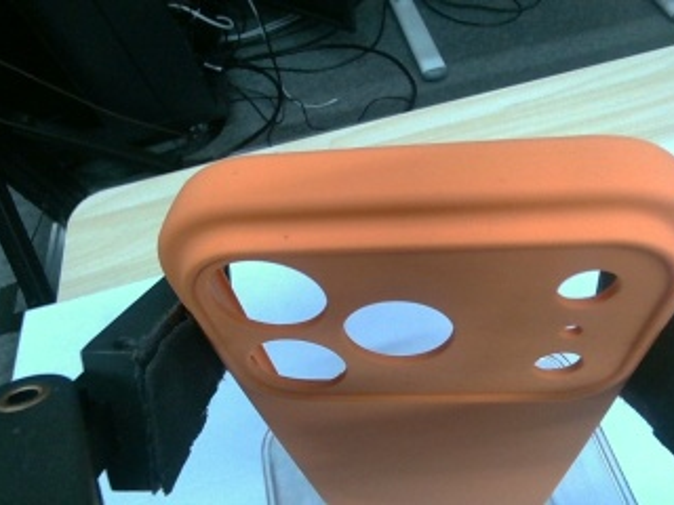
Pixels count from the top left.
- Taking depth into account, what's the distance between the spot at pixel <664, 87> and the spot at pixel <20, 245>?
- Around 1.151 metres, point to point.
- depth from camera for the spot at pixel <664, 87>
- 0.302 metres, roughly.
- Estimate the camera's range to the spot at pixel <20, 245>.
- Maybe 1.015 metres.
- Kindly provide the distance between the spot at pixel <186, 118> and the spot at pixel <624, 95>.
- roughly 1.138 metres
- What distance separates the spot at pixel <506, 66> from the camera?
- The spot at pixel <506, 66> sits about 1.260 metres away.
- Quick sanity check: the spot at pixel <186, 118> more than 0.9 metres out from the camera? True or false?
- true
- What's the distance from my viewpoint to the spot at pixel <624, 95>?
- The spot at pixel <624, 95> sits about 0.305 metres away.
